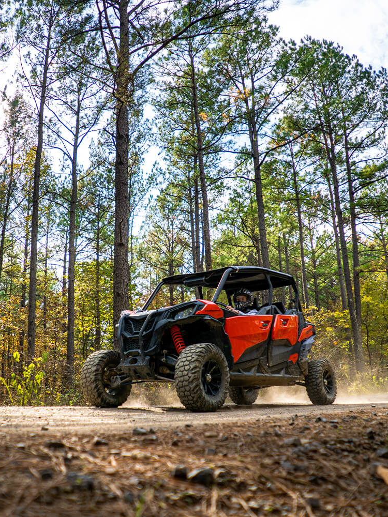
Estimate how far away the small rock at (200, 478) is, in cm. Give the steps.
Edges: (188, 477), (215, 477)
Physical size ≈ 12.6 cm
Size in the image = 215 - 188 = 27 px
Focal length ≈ 400 px
Depth = focal length * physical size / size in the image = 400 * 12.6 / 27 = 186.7 cm
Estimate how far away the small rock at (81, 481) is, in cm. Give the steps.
Edges: (67, 481), (93, 481)
Physical size ≈ 10.9 cm
Size in the image = 93 - 67 = 26 px
Depth = focal length * physical size / size in the image = 400 * 10.9 / 26 = 167.7 cm
